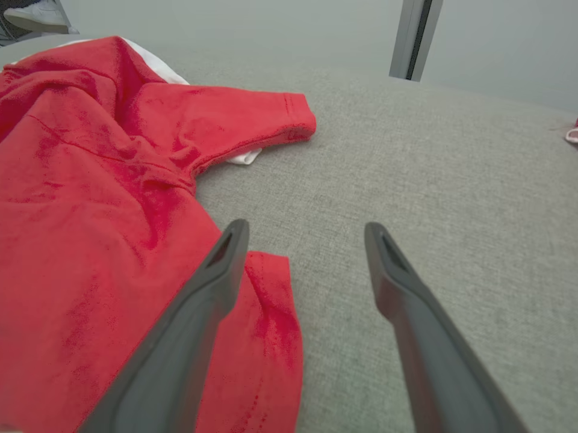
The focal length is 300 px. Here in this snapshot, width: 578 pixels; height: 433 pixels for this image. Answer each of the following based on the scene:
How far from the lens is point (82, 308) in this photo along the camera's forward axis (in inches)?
5.08

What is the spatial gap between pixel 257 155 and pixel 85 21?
1048 mm

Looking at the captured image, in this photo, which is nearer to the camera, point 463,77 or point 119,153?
point 119,153

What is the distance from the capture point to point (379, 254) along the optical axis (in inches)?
3.43

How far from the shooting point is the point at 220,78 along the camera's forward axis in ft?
1.018

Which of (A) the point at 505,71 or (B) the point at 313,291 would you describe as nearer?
(B) the point at 313,291

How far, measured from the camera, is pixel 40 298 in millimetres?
132

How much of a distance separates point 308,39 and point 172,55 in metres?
0.356

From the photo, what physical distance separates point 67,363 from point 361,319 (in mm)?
120

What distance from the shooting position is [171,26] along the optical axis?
0.756m

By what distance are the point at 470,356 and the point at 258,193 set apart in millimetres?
146

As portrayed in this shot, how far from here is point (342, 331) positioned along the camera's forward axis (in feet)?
0.431

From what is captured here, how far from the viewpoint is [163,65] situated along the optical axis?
0.844 ft

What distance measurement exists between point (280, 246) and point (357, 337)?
59mm

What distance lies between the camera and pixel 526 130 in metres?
0.241

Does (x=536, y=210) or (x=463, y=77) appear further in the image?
(x=463, y=77)

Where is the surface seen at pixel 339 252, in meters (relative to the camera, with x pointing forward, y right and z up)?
(0.156, 0.027, -0.019)

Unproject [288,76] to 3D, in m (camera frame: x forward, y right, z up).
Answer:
(0.320, -0.001, 0.154)

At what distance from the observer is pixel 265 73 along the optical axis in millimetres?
324

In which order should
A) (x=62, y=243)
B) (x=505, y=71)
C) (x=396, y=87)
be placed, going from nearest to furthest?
(x=62, y=243)
(x=396, y=87)
(x=505, y=71)

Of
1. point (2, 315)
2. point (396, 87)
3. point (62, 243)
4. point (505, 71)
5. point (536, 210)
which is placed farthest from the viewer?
point (505, 71)

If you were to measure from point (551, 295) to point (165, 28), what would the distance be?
0.936m

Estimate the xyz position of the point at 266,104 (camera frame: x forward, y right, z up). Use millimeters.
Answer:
(230, -18, 88)
